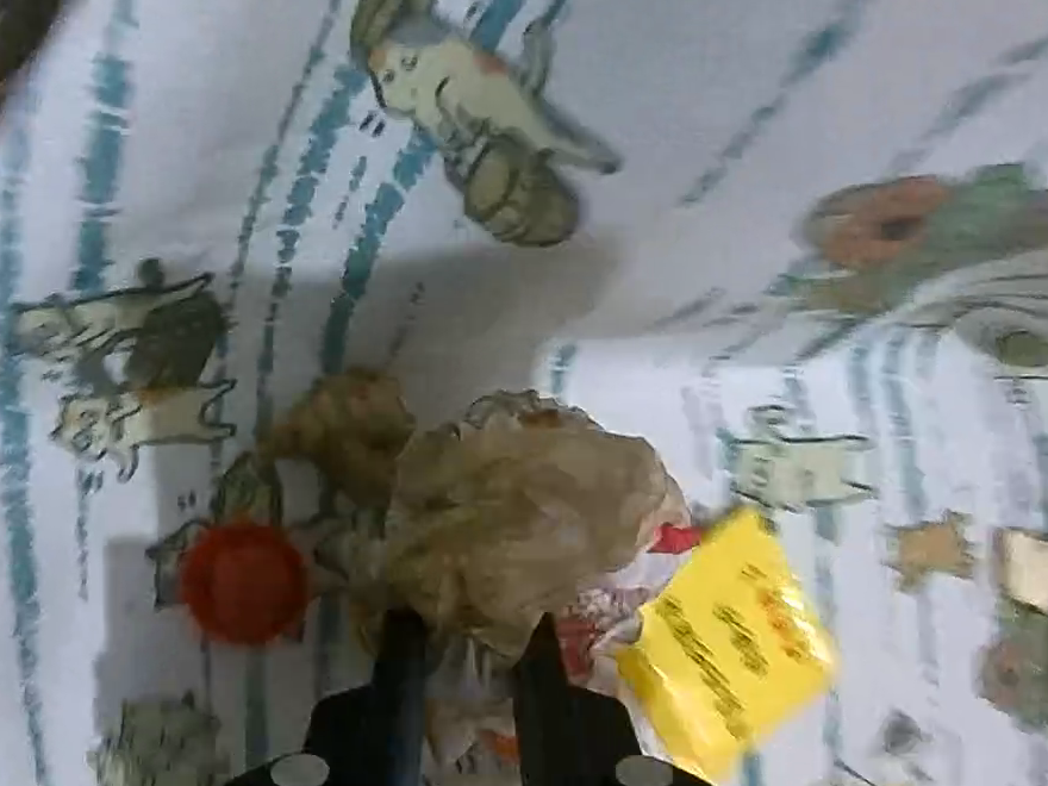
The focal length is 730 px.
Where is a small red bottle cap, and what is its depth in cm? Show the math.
Pixel: (241, 576)
Endpoints: (211, 529), (278, 636)
Size in pixels = √((278 - 211)² + (636 - 529)²) = 126 px
Physical size ≈ 2.9 cm
Depth = focal length · physical size / size in pixels = 730 · 2.9 / 126 = 16.8 cm
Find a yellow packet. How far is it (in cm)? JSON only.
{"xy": [731, 652], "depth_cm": 17.8}
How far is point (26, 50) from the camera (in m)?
0.281
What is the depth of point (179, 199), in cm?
11.7
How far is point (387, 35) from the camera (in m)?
0.109
